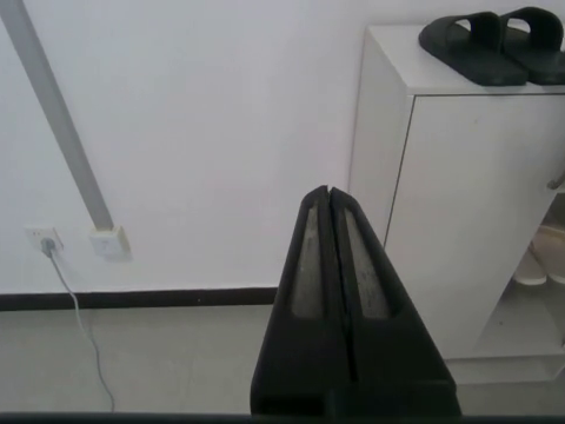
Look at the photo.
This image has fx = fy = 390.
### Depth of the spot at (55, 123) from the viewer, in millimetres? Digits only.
704

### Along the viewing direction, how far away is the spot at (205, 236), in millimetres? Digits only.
902

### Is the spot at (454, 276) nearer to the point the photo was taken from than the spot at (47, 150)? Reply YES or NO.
YES

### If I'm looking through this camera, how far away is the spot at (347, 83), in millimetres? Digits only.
692

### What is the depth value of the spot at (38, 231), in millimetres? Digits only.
874

